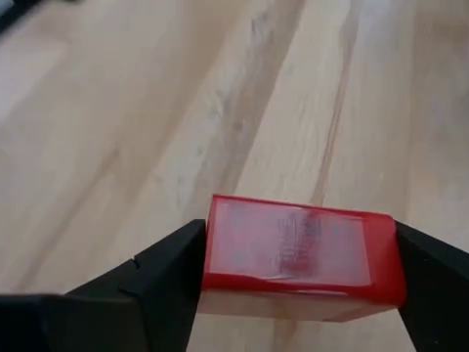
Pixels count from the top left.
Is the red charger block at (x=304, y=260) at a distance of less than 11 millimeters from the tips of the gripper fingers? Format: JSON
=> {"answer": false}
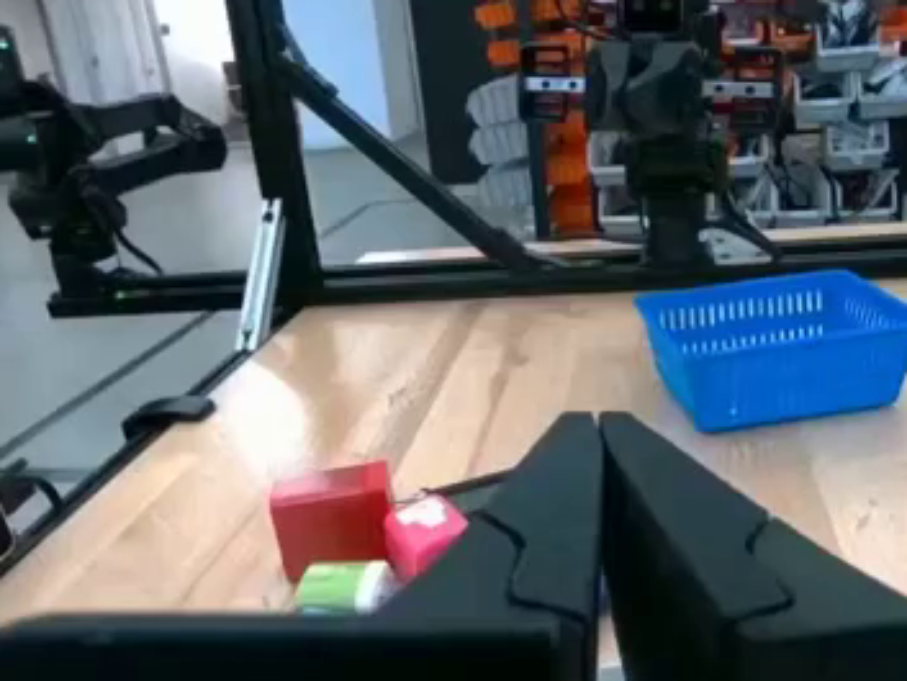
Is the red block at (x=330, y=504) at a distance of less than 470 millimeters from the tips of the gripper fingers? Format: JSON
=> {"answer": true}
